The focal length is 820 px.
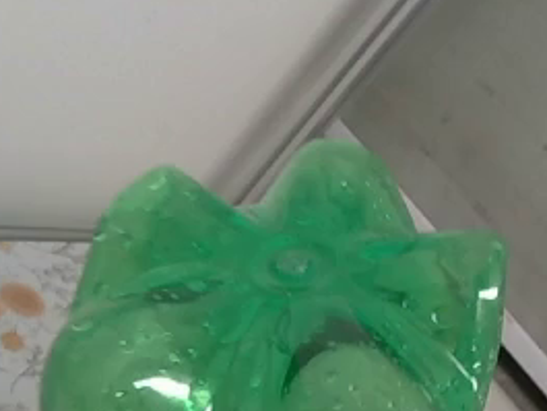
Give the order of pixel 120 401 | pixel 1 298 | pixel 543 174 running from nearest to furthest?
pixel 120 401 < pixel 1 298 < pixel 543 174

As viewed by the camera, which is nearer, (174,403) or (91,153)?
(174,403)

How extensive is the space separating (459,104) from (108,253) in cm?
84.6

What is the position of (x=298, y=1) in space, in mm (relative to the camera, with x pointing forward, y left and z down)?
(882, -28, -210)

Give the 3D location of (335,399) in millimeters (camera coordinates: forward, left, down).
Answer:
(83, -6, 20)

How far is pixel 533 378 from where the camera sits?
2.729 feet

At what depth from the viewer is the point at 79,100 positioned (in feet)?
2.623

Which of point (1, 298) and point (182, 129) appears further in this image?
point (182, 129)

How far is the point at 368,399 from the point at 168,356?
2.1cm

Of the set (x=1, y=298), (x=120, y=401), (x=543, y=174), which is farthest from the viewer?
(x=543, y=174)

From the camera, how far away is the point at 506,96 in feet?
2.872

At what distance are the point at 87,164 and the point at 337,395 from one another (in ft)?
2.661

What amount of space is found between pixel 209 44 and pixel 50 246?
252 millimetres

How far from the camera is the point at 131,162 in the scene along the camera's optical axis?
0.907 metres

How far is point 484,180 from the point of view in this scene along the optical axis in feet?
2.901

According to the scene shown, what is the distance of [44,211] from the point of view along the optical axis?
87.8 centimetres

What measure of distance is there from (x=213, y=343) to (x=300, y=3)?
832 millimetres

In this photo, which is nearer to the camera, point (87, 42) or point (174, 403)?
point (174, 403)

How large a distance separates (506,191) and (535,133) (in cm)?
6.8

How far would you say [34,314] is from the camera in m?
0.730

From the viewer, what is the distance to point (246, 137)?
3.268ft

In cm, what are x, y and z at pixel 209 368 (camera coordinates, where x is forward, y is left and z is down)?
(8.5, 0.7, 1.7)

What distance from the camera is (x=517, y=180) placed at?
86.3 centimetres
